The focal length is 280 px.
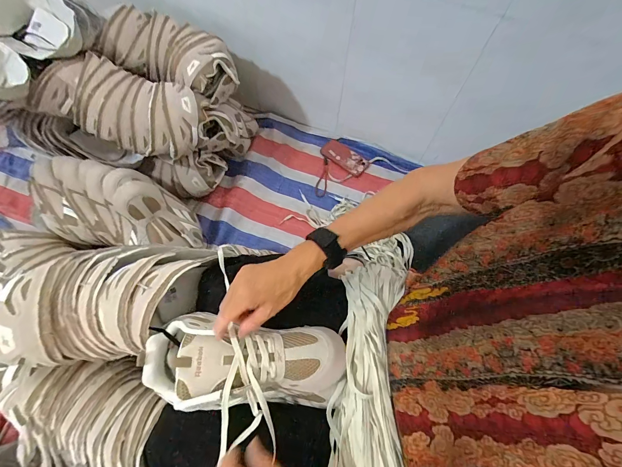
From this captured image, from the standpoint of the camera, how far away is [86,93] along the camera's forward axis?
1.995 ft

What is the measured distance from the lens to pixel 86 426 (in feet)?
1.347

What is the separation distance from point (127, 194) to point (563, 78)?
3.252ft

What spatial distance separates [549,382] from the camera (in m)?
0.190

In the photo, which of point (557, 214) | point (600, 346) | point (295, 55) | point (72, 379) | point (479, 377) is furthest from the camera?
point (295, 55)

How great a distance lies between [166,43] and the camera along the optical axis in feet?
2.301

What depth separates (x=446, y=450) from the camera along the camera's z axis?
248 mm

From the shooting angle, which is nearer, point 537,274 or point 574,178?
point 574,178

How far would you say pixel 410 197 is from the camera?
0.344m

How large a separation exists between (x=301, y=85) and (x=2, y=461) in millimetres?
1213

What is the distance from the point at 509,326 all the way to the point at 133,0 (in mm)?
1380

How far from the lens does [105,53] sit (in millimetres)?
679

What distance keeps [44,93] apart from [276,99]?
0.589 metres

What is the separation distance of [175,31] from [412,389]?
90.1 centimetres

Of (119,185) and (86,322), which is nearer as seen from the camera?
(86,322)

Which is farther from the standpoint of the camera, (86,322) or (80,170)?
(80,170)

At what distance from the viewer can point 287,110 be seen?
38.53 inches

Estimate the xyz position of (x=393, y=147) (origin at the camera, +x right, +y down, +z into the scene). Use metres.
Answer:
(0.303, -0.313, 1.037)

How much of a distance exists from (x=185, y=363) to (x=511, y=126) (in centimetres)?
89.6

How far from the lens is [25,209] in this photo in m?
0.817

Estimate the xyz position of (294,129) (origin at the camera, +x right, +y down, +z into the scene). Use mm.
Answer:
(-55, -352, 965)

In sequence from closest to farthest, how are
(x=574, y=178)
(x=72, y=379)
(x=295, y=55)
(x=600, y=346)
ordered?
(x=600, y=346) < (x=574, y=178) < (x=72, y=379) < (x=295, y=55)

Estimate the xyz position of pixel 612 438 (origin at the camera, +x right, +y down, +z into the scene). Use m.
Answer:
(0.155, 0.105, 0.146)
